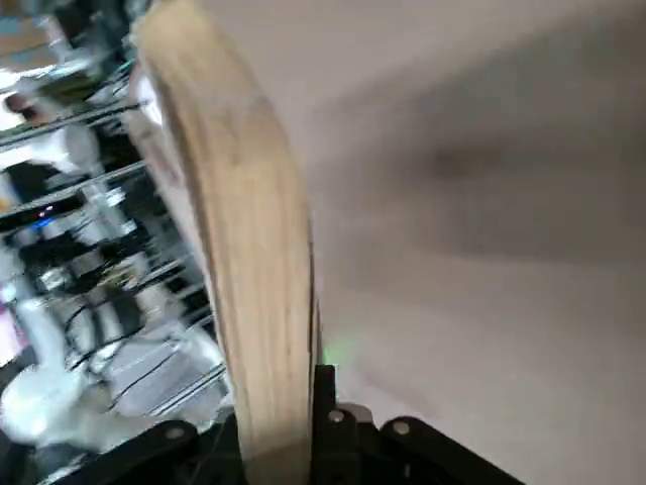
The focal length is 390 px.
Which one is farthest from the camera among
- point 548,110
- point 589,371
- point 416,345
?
point 416,345

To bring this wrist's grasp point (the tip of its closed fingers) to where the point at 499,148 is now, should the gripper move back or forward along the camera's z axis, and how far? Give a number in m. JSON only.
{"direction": "forward", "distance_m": 0.188}

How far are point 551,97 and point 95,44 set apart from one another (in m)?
1.330

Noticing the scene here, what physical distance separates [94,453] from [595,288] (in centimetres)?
111.0

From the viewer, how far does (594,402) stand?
39.0cm

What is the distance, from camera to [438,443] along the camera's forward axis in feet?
0.315

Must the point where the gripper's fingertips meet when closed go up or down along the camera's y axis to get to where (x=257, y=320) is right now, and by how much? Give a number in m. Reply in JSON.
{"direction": "up", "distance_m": 0.037}

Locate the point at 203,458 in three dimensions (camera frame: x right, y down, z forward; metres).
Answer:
(-0.029, 0.051, 0.092)

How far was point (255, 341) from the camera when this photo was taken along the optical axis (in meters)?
0.091

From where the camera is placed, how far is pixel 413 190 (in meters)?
0.453

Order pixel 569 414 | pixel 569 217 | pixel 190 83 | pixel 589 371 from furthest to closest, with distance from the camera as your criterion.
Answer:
pixel 569 414 → pixel 589 371 → pixel 569 217 → pixel 190 83

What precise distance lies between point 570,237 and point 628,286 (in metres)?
0.055

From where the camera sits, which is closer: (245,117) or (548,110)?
(245,117)

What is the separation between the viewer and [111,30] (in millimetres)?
1111

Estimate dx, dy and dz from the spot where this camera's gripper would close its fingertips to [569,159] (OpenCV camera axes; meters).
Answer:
(0.199, -0.120, 0.145)

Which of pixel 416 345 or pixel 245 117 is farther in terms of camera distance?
pixel 416 345

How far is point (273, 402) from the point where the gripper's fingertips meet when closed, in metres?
0.064

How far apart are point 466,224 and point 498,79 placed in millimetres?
151

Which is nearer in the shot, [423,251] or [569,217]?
[569,217]

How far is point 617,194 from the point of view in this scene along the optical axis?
0.285 meters

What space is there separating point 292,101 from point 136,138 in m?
1.200

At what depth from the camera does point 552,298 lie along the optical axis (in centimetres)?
37.1

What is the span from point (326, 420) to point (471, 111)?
0.320m

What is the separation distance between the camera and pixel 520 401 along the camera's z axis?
1.568 feet

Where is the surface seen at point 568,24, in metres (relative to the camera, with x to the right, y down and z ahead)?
(0.165, -0.148, 0.261)

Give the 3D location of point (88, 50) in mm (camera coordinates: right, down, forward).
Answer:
(-744, -612, 1222)

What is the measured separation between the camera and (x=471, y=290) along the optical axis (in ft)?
1.491
